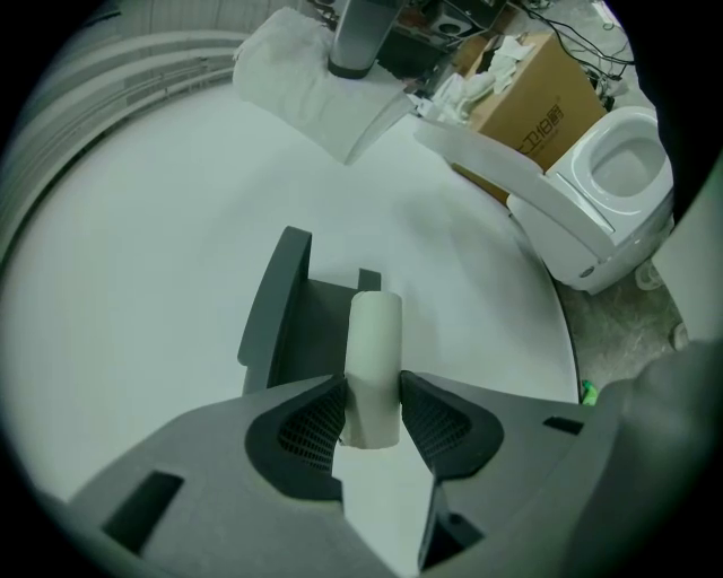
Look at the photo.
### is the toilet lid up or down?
the toilet lid is up.

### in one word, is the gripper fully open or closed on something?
closed

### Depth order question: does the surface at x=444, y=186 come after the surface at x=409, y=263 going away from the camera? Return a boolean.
true

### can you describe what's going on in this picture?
a gripper is holding a pale cylinder over a white table, right by a dark grey holder. a white cloth lies at the far side of the table with part of a grey device over it. off to the right there's a white toilet and a cardboard box with white stuff in it, with cables on the floor behind.

